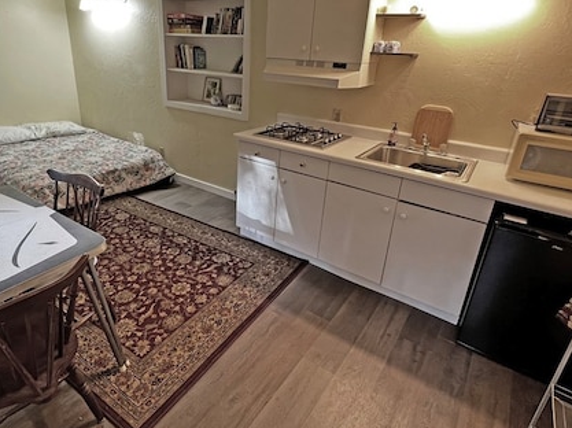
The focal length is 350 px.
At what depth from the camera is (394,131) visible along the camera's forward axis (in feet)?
8.34

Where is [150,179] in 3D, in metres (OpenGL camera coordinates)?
(-1.48, 0.39, -3.68)

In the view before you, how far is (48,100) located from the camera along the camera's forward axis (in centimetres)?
430

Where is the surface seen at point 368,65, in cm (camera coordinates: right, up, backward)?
(55, 102, -239)

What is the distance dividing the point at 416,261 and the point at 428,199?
0.40 m

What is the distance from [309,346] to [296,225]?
34.3 inches

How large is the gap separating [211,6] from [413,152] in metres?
2.43

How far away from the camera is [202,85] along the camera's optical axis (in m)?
3.69

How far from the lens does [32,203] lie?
1713 mm

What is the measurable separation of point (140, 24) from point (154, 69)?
49cm

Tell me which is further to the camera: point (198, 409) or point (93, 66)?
point (93, 66)

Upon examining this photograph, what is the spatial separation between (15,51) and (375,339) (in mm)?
4924

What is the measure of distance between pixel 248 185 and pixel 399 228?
3.81ft

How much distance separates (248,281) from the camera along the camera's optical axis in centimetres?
249

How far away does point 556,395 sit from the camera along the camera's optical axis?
1801mm

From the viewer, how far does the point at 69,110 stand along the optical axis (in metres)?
4.56

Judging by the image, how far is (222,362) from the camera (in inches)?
74.5

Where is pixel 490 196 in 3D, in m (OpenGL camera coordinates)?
(1.02, 0.10, -1.88)

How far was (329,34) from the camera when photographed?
2.31 meters

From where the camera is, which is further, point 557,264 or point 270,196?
point 270,196

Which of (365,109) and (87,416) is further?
(365,109)

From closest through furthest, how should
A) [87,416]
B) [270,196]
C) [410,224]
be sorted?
[87,416]
[410,224]
[270,196]

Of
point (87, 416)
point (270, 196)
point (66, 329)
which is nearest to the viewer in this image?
point (66, 329)
